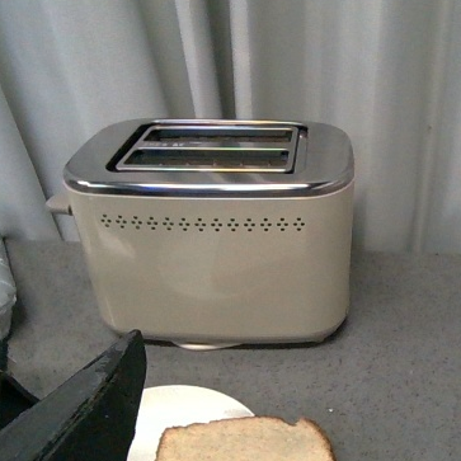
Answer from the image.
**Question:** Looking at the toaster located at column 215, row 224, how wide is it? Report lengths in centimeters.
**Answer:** 23.4 centimeters

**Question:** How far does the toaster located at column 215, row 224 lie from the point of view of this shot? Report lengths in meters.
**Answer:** 0.412 meters

